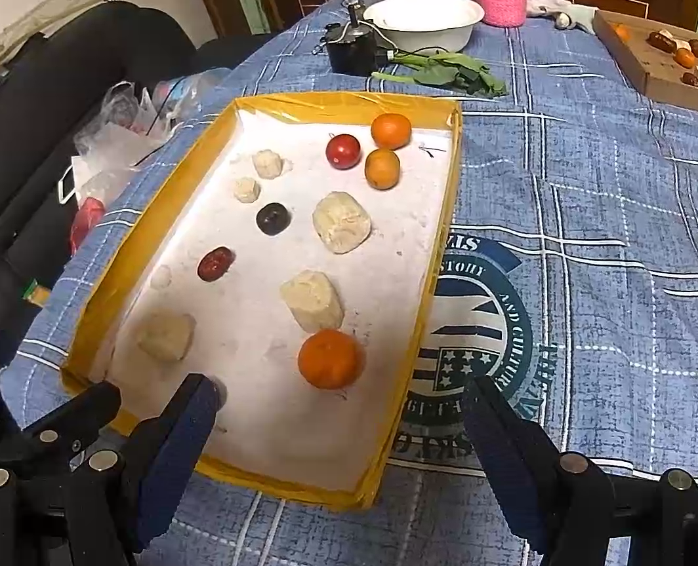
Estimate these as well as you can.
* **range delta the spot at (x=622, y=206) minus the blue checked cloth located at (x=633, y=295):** 42 millimeters
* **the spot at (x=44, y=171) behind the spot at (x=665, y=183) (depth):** 468 millimeters
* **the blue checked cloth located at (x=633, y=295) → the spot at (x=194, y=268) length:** 329 millimeters
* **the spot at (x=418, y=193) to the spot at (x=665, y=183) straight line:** 234 millimeters
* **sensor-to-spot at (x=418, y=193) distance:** 309 millimeters
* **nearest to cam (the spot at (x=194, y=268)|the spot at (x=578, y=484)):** The spot at (x=578, y=484)
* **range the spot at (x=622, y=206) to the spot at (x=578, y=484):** 289 millimeters
